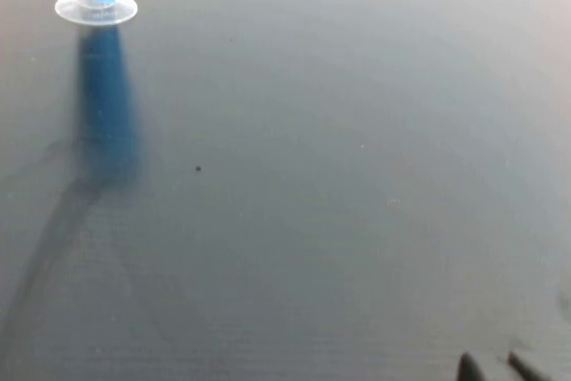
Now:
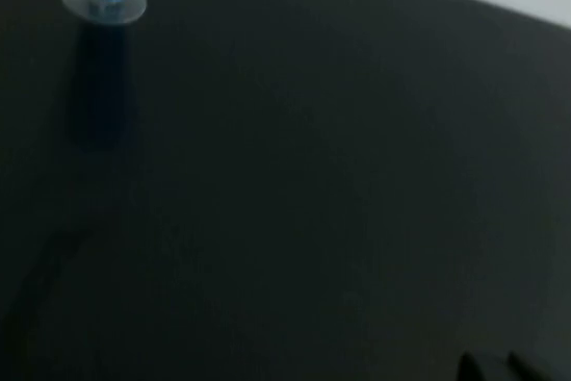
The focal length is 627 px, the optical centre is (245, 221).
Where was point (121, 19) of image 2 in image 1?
[115, 19]
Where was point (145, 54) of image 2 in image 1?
[143, 40]
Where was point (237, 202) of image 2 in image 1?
[261, 134]
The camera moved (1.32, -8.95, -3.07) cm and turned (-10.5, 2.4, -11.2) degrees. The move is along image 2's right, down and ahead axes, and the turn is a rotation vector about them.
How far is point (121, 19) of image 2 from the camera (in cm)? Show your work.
Match in image 1: (115, 19)
Lens distortion: small
Without the rotation = (115, 19) rotated by (10.5, -2.4, 11.2) degrees = (133, -146)
Parallax in y = -146 − 19 = -165 px
Pixels from centre = -146 − 221 = -367 px
Depth = (focal length × move down − pixels from centre × move ahead) ÷ parallax = (627 × (-8.95) − (-367) × (-3.07)) ÷ (-165) = (-5611.65 − 1126.69) ÷ (-165) = -6738.34 ÷ (-165) = 40.8 cm
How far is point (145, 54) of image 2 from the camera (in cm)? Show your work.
Match in image 1: (143, 40)
Lens distortion: small
Without the rotation = (143, 40) rotated by (10.5, -2.4, 11.2) degrees = (159, -115)
Parallax in y = -115 − 54 = -169 px
Pixels from centre = -115 − 221 = -336 px
Depth = (focal length × move down − pixels from centre × move ahead) ÷ parallax = (627 × (-8.95) − (-336) × (-3.07)) ÷ (-169) = (-5611.65 − 1031.52) ÷ (-169) = -6643.17 ÷ (-169) = 39.3 cm
